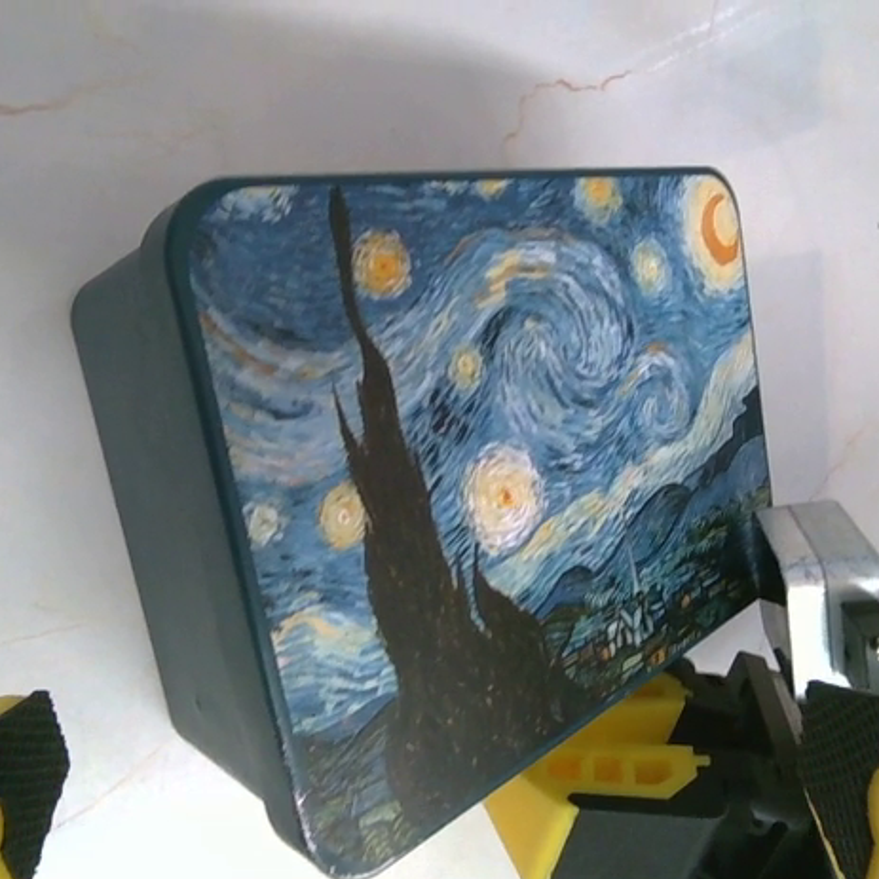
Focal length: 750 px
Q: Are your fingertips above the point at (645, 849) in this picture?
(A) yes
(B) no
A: A
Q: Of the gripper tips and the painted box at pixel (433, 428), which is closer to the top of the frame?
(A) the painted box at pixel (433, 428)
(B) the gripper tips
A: A
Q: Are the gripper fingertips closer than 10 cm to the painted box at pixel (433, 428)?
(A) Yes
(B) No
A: A
